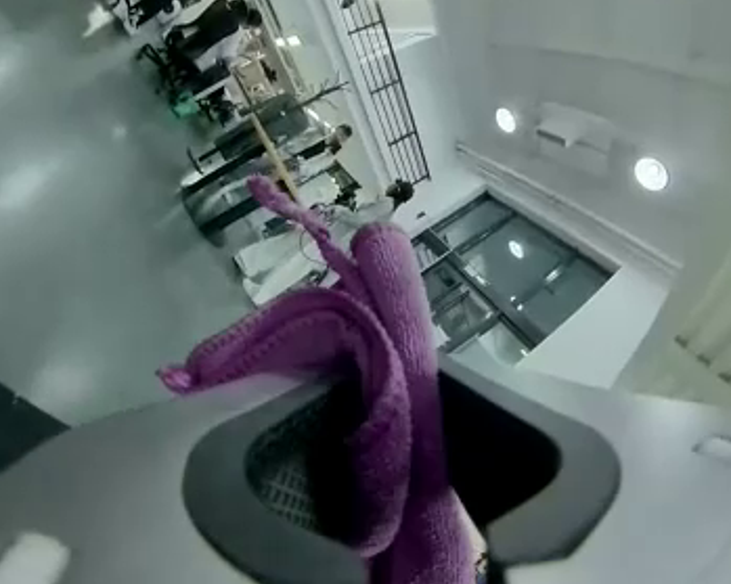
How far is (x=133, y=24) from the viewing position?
185.2 centimetres

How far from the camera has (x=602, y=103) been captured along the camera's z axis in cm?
325.6

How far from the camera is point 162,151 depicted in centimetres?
209.7

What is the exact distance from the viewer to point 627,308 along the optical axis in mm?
3701

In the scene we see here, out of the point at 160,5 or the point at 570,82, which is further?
the point at 570,82

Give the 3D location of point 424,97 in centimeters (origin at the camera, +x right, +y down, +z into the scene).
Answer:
(113.0, -376.6, 535.8)

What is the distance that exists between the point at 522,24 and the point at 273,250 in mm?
4892

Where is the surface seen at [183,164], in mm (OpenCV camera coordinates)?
(-1586, -1012, 2396)

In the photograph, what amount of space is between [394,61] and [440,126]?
179.0 cm

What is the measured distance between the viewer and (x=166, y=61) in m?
2.30

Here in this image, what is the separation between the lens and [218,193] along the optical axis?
244.5 centimetres

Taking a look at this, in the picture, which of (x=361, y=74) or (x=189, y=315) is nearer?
(x=189, y=315)

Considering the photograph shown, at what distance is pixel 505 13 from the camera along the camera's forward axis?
3.44m

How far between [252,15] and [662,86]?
476.1 centimetres

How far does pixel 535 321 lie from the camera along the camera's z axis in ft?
15.40

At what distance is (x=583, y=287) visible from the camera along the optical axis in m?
4.58

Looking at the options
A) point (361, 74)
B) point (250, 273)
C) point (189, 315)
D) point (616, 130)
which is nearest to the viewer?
point (189, 315)

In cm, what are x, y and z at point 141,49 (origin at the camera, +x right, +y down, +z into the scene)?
(-222.0, -213.0, 212.2)

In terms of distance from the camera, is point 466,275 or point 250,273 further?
point 466,275

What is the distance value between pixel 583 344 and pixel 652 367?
66.49 inches

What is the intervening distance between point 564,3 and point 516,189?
11.289ft

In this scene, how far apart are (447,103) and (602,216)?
12.320 ft

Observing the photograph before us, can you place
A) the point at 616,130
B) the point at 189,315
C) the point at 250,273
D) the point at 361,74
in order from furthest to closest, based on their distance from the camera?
1. the point at 361,74
2. the point at 616,130
3. the point at 250,273
4. the point at 189,315
